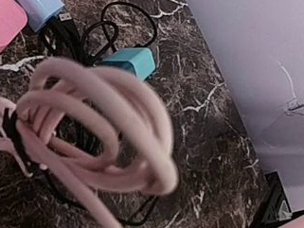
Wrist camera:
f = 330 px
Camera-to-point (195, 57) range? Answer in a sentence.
The distance from the camera to point (195, 57) comes out to 563 mm.

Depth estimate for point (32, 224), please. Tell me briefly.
Looking through the camera, point (32, 224) is about 228 mm away.

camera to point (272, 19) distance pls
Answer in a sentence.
In this image, the depth of point (272, 19) is roughly 619 mm.

